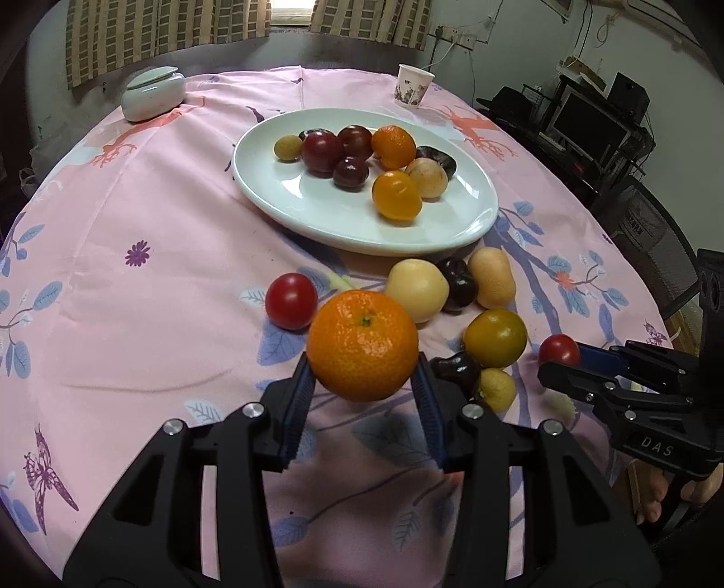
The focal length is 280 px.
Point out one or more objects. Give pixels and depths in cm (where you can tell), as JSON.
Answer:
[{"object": "orange", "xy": [363, 346], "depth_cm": 9.6}, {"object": "lidded ceramic jar", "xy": [153, 92]}]

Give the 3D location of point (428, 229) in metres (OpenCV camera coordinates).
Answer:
(0.056, -0.049, 0.227)

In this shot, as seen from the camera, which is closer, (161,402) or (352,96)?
(161,402)

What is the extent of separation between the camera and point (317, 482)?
0.11 metres

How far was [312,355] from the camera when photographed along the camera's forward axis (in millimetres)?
104

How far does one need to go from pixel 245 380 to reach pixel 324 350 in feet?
0.22

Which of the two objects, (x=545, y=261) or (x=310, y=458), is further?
(x=545, y=261)

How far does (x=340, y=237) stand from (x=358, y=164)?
103 millimetres

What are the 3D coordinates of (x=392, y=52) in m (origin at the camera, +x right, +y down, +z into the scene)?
(0.129, -1.014, 0.877)

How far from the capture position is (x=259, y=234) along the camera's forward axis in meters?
0.19

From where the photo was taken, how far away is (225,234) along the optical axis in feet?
0.63

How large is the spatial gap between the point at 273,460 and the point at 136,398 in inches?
4.65

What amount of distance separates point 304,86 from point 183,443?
60.0 centimetres

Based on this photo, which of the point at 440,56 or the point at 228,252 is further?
the point at 440,56

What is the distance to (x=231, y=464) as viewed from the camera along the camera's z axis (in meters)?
0.05

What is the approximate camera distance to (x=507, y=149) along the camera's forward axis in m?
0.40

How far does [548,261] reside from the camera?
247mm

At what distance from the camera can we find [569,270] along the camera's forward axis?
0.800 feet
